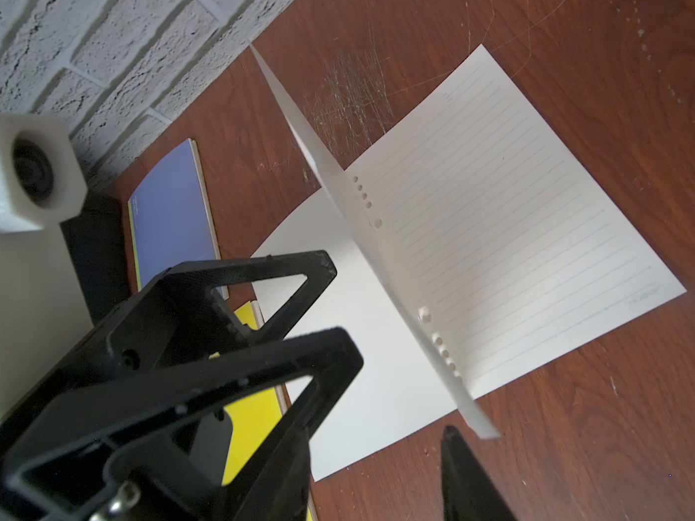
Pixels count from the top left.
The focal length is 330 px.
- Is the claim 'the page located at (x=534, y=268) is not on the right side of the photo' correct?
= no
- Tapping the page on its left edge sends it which way, away from the centre or toward the centre of the image?
= away from the centre
- Which fits the blank to make this true, closer to or farther from: 'the page is ___ the camera than the purple notebook'?
= closer to
